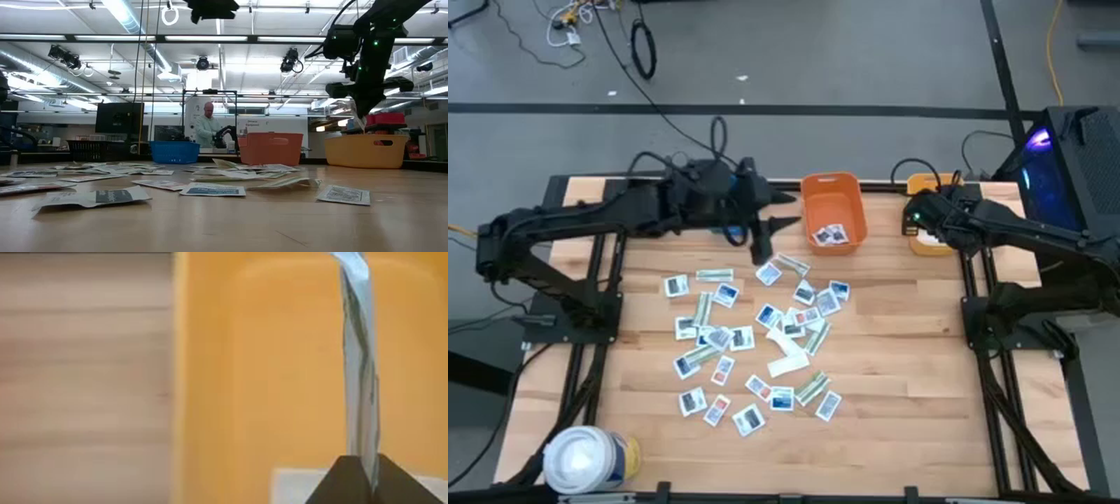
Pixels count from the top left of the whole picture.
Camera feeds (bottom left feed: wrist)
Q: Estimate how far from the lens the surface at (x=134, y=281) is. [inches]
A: Around 10.7 inches.
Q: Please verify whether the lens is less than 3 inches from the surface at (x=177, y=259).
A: Nope.
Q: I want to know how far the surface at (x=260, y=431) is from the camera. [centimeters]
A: Around 23.7 centimeters.
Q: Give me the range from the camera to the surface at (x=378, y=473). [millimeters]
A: Around 89 millimeters.
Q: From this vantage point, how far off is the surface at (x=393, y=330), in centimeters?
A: Around 24.8 centimeters.
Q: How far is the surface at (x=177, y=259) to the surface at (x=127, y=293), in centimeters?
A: Around 9.2 centimeters.
